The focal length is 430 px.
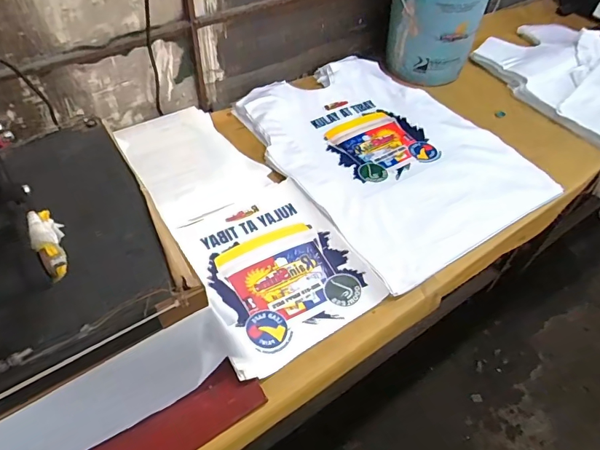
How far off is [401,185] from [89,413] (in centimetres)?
77.4

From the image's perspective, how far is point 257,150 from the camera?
43.04 inches

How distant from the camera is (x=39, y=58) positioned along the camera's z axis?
0.884 metres

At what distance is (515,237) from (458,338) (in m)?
0.533

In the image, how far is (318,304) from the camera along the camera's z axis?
0.813 meters

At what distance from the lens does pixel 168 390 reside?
68.9 centimetres

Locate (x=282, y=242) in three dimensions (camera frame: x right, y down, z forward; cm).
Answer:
(-3.6, 3.6, 90.6)

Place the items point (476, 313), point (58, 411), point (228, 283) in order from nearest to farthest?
point (58, 411) < point (228, 283) < point (476, 313)

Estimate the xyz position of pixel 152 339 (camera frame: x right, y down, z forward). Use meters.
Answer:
(-0.233, 0.181, 0.675)

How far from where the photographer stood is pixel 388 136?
1143 millimetres

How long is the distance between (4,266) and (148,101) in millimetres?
685

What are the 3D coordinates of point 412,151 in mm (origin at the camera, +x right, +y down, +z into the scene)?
(291, -191, 1109)

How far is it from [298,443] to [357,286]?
2.383 feet

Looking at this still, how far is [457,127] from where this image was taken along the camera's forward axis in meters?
1.158

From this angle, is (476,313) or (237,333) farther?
(476,313)

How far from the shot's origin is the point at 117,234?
559 millimetres

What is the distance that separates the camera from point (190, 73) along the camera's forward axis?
1112 mm

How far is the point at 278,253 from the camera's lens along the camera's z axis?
2.896 ft

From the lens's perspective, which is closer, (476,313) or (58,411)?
(58,411)

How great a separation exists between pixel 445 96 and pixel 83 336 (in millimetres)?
1263

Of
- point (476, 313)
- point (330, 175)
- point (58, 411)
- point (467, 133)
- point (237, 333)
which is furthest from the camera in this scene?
point (476, 313)

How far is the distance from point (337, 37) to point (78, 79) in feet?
2.623

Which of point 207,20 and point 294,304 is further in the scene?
point 207,20
